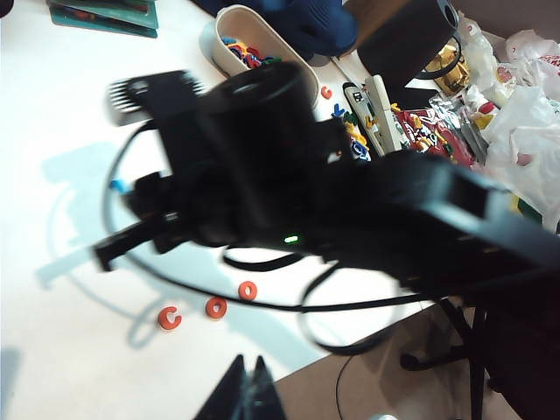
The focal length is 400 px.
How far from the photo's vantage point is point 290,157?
199mm

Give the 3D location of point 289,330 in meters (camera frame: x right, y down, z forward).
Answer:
(0.002, 0.153, 0.510)

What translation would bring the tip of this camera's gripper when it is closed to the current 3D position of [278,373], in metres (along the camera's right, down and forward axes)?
(-0.001, 0.157, 0.385)

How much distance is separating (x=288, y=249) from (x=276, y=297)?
29.3 centimetres

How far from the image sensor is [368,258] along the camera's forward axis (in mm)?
206

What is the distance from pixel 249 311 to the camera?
48.8cm

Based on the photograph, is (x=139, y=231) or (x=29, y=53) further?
(x=29, y=53)

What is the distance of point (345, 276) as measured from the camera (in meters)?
0.599

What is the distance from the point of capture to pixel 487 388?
1.874 meters

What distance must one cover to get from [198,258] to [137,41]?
0.304 meters

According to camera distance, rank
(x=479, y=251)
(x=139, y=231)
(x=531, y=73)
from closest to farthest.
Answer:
(x=479, y=251), (x=139, y=231), (x=531, y=73)

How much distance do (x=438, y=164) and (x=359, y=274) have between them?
42.7 cm

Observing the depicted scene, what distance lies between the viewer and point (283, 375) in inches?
18.97

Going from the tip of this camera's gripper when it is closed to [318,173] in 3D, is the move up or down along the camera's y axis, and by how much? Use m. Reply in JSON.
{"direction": "up", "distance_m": 0.057}

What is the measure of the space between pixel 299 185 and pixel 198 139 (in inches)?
4.50

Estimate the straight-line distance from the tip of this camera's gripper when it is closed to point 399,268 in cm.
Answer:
12.4

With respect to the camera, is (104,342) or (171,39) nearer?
(104,342)

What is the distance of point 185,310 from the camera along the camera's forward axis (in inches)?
17.46

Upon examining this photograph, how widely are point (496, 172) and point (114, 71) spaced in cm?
90.2

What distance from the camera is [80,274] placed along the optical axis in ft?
1.301

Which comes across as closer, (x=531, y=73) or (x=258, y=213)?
(x=258, y=213)

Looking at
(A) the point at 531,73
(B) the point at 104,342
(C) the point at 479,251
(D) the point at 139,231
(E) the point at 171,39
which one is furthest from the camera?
(A) the point at 531,73

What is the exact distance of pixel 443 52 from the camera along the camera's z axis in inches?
37.01

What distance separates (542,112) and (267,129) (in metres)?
0.965

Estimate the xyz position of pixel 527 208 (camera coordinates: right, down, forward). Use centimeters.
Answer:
(62.0, -0.6, 103.3)

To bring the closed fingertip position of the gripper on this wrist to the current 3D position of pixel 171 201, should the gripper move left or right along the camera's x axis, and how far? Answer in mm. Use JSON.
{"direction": "left", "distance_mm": 74}

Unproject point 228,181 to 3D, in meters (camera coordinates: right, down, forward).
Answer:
(-0.039, -0.020, 0.265)
